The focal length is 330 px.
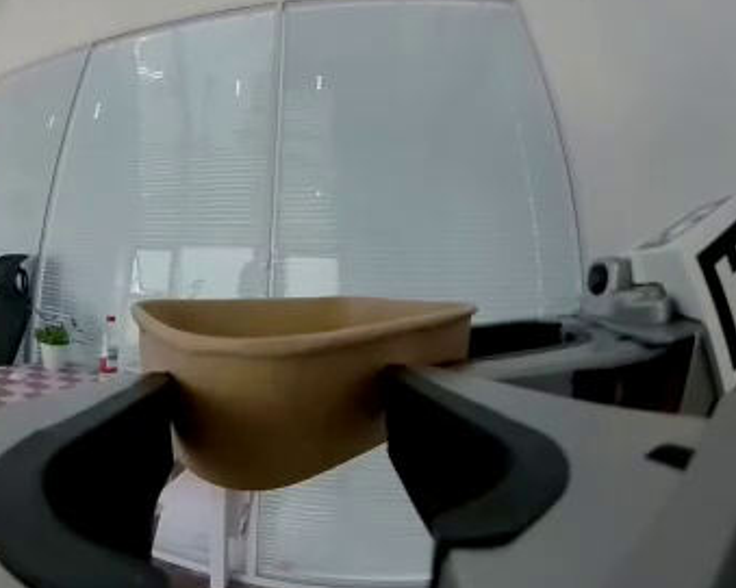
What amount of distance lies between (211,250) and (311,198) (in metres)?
0.41

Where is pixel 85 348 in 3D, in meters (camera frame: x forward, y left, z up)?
(1.031, 1.108, -0.285)

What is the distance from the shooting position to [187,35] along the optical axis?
104.0 cm

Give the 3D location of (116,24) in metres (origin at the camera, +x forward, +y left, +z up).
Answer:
(0.990, 1.267, 1.392)

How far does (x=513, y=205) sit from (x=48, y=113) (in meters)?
2.22

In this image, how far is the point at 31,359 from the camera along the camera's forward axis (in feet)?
3.18

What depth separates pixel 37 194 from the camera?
98.6 centimetres

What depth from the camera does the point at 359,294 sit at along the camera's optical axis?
43.42 inches

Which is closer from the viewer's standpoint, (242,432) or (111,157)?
(242,432)

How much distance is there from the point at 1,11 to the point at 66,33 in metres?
1.30

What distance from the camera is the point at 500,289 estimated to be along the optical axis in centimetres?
113.7

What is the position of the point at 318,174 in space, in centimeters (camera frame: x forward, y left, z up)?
(109.0, 16.6, 41.9)

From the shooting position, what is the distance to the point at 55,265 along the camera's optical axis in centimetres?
101.4

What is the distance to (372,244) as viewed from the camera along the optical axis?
1.11 metres

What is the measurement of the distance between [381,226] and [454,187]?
30.0cm

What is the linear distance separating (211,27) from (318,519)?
2064mm

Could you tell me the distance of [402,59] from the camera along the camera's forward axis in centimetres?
111.2

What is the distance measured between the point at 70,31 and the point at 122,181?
4.023ft

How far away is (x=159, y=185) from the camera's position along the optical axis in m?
1.05

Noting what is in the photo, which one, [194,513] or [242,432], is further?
[194,513]

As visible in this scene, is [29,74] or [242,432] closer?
[242,432]
